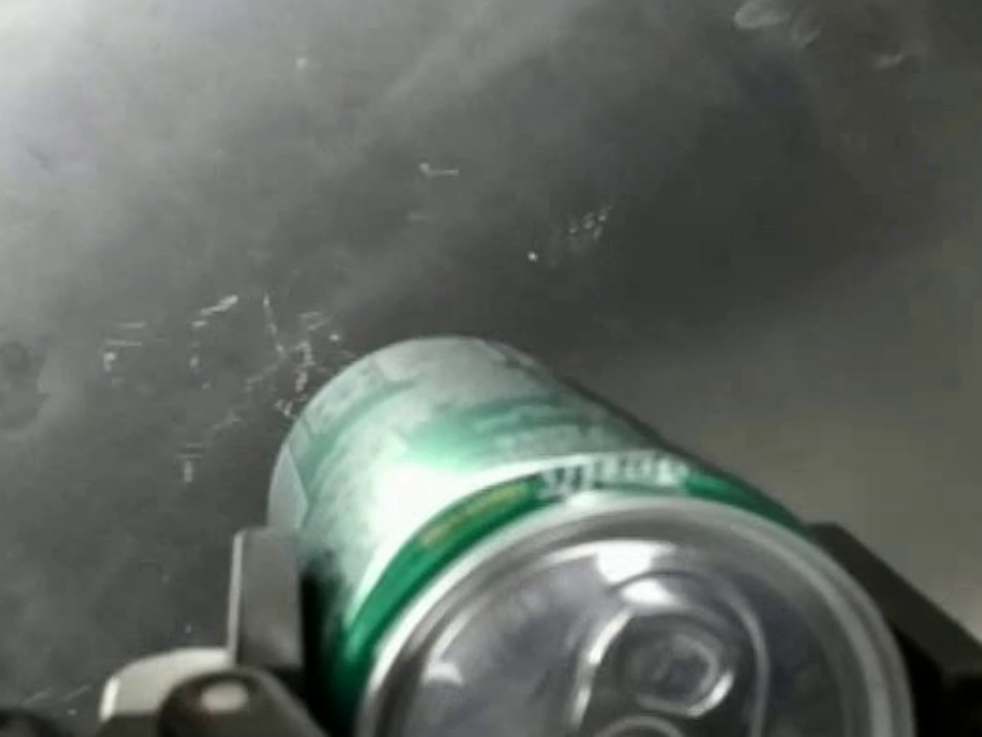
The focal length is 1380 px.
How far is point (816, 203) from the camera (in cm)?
33.1
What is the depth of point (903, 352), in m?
0.343
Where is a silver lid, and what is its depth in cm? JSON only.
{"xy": [633, 700], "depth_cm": 13.9}
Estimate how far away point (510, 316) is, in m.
0.334
